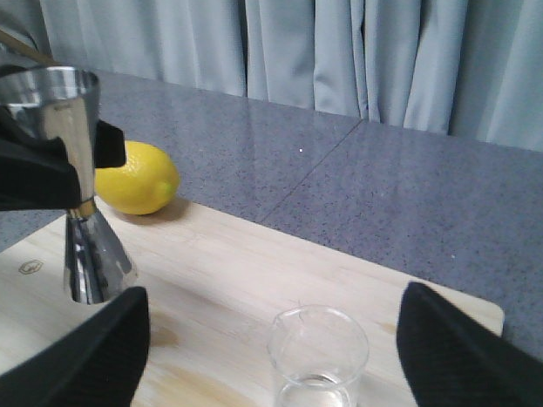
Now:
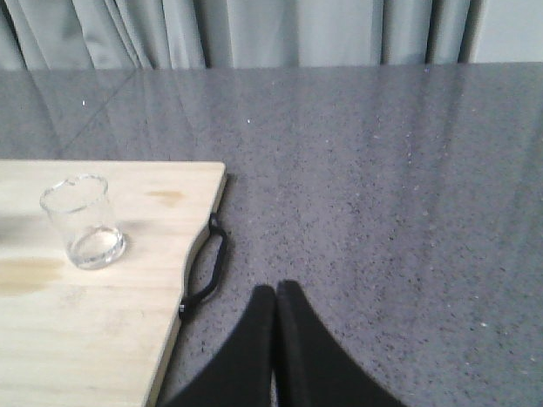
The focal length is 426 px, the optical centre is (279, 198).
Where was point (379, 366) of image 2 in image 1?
out of view
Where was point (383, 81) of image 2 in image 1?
out of view
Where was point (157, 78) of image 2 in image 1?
[386, 137]
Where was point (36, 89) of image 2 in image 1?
[252, 122]
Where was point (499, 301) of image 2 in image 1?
out of view
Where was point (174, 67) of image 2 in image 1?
[407, 126]
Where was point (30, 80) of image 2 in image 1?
[247, 110]
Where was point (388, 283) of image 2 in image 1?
out of view
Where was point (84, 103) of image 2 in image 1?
[300, 151]
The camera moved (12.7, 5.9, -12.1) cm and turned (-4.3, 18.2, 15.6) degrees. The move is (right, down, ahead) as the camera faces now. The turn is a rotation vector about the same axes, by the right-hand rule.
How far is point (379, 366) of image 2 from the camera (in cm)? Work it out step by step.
In image 1: out of view, so can't triangulate
Depth by eye ~ 28.1 cm
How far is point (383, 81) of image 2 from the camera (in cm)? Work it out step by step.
In image 1: out of view, so can't triangulate
Depth by eye ~ 65.3 cm
